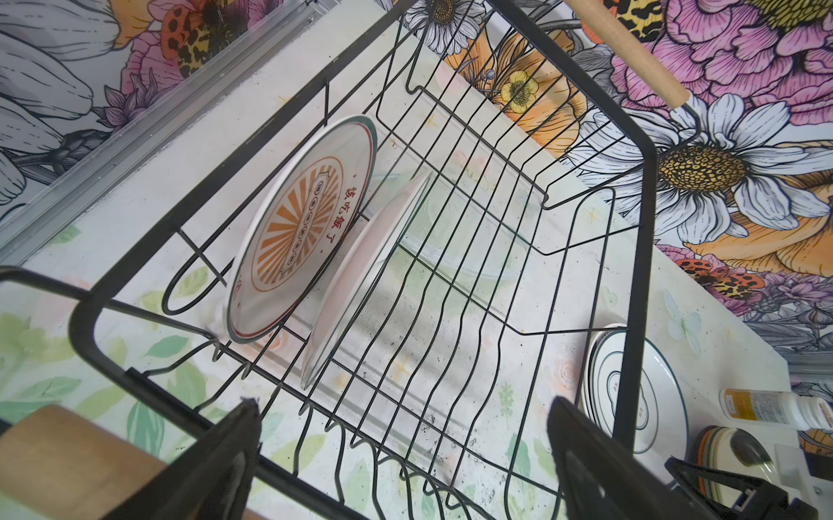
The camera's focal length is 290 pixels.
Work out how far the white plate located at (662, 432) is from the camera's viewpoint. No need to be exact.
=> 431 mm
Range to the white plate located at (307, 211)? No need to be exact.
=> 224 mm
